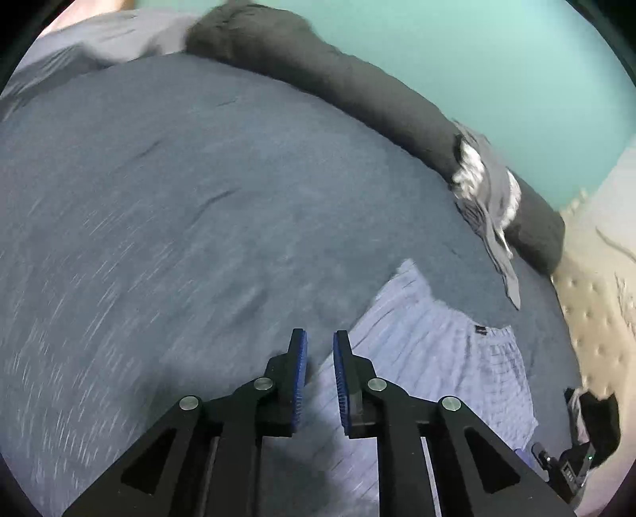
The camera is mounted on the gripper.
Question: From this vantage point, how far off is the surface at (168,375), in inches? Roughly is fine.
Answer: around 5 inches

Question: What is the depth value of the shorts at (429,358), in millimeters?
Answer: around 231 millimeters

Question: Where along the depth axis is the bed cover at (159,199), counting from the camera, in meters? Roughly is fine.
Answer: around 0.18 meters

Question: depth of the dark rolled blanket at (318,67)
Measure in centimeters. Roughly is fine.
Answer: around 51 centimeters

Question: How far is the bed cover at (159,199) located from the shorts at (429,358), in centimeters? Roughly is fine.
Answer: around 31 centimeters

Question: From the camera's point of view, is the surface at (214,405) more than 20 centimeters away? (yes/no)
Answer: no

